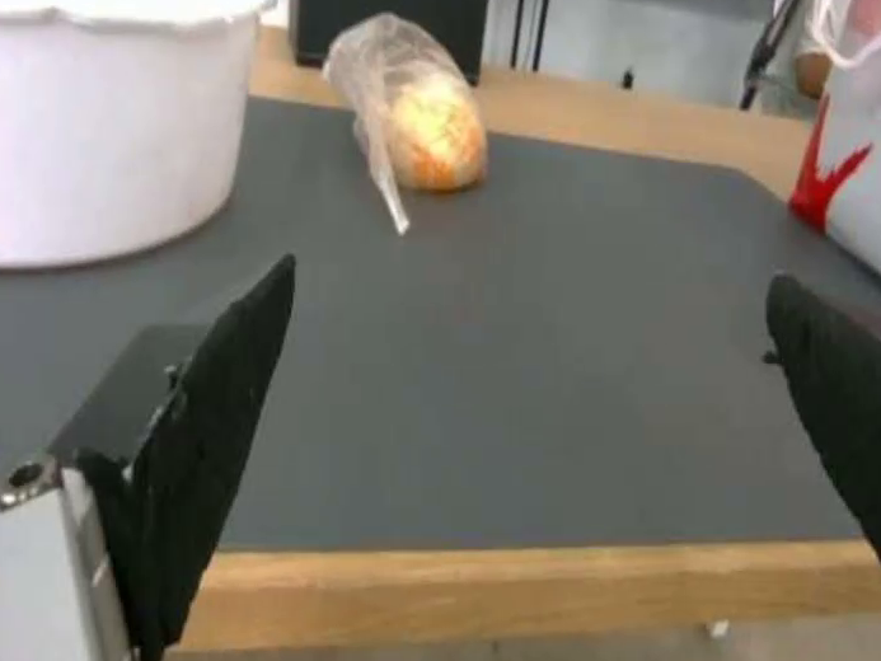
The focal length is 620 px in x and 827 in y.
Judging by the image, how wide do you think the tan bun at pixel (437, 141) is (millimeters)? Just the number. 65
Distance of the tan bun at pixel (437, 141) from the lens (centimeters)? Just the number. 40.4
